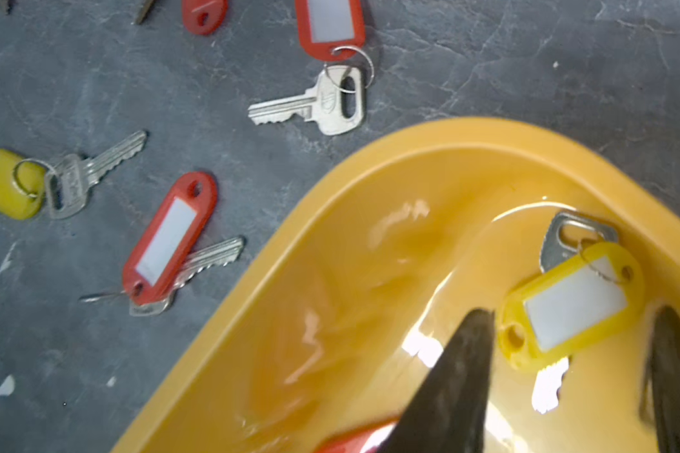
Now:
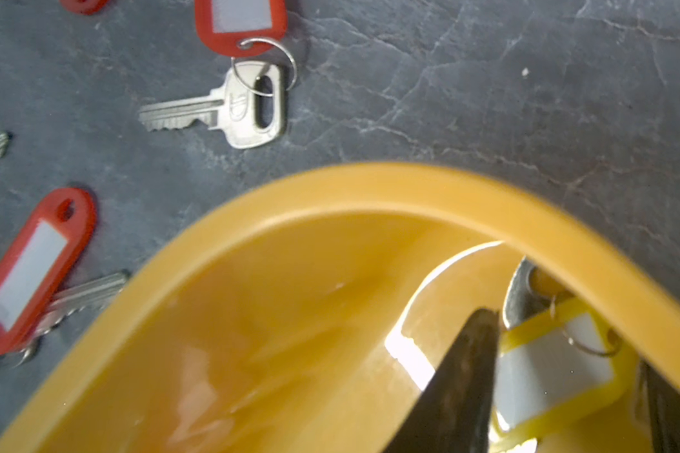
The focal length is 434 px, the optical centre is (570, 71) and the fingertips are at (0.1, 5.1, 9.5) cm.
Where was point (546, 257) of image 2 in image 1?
[588, 181]
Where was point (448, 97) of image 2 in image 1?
[495, 87]
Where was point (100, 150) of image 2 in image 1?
[219, 141]
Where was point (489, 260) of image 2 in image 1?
[526, 220]
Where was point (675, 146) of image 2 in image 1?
[678, 118]
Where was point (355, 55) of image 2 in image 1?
[419, 57]
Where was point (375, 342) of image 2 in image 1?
[434, 291]
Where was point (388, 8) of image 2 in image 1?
[444, 19]
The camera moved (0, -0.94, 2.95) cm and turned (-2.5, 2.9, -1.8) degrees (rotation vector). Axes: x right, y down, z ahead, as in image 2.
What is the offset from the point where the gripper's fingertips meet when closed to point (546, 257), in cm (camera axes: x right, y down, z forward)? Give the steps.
In image 1: (588, 181)
Lens distortion: small
With the camera's turn undone = (588, 181) rotated by (2.5, -2.9, 1.8) degrees = (563, 161)
Shift in y = 161 − 257 = -96 px
Pixels from centre = 161 − 71 = 90 px
Depth = (focal length × move down − pixels from centre × move ahead) / shift = (434 × (-0.94) − 90 × 2.95) / (-96) = (-407.96 − 265.5) / (-96) = -673.46 / (-96) = 7.0 cm
Right of the camera ≈ -0.4 cm
Down from the camera ≈ 2.8 cm
Offset = (right, down, depth) − fingertips = (-0.4, 2.8, 7.0) − (0.1, 5.1, 9.5) = (-0.5, -2.3, -2.5) cm
Between the fingers? no
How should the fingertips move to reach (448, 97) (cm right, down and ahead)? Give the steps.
In image 1: (495, 87)
Lens distortion: small
With the camera's turn undone = (495, 87) rotated by (2.5, -2.9, 1.8) degrees = (472, 65)
Shift in y = 65 − 97 = -32 px
Pixels from centre = 65 − 71 = -6 px
Depth = (focal length × move down − pixels from centre × move ahead) / shift = (434 × (-0.94) − (-6) × 2.95) / (-32) = (-407.96 − (-17.7)) / (-32) = -390.26 / (-32) = 12.2 cm
Right of the camera = (x − centre x) × depth / focal length = (448 − 570) × 12.2 / 434 = -3.4 cm
Down from the camera = (y − centre y) × depth / focal length = (97 − 71) × 12.2 / 434 = 0.7 cm
Offset = (right, down, depth) − fingertips = (-3.4, 0.7, 12.2) − (0.1, 5.1, 9.5) = (-3.5, -4.4, 2.7) cm
Between the fingers? no
